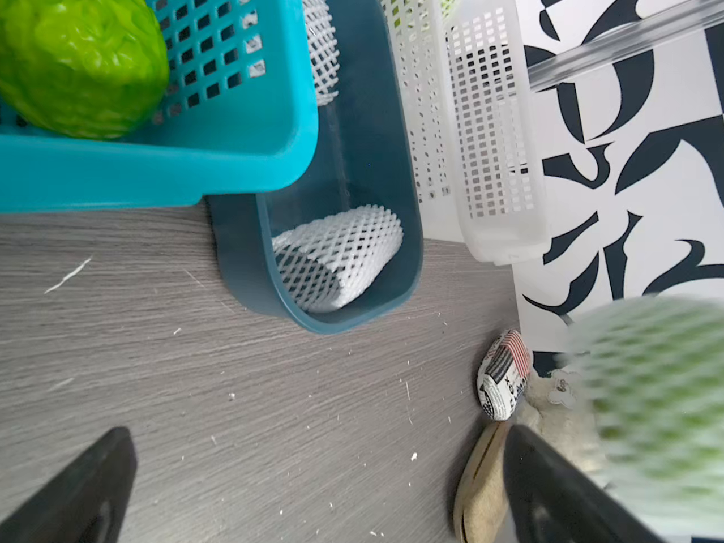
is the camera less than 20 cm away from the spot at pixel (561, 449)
no

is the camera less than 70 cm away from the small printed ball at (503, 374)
yes

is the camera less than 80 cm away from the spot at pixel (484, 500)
yes

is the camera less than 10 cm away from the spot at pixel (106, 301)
no

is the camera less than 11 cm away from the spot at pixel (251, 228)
no

